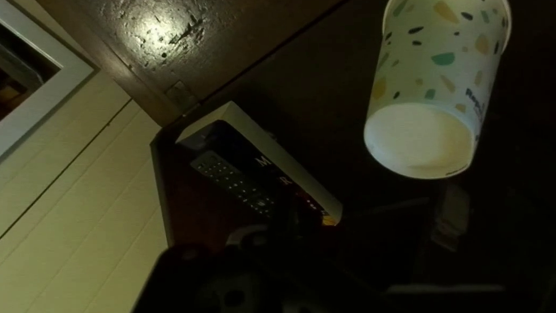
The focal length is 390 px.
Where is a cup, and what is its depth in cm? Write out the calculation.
Pixel: (447, 22)
Opposite edges: (380, 54), (491, 88)
Size in the image = sqrt((491 - 380)^2 + (88 - 54)^2) = 116 px
Real size: about 6.6 cm
Depth = focal length * real size / size in the image = 390 * 6.6 / 116 = 22.2 cm
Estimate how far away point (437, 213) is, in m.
0.229
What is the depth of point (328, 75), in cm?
35.0
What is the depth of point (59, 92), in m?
0.850
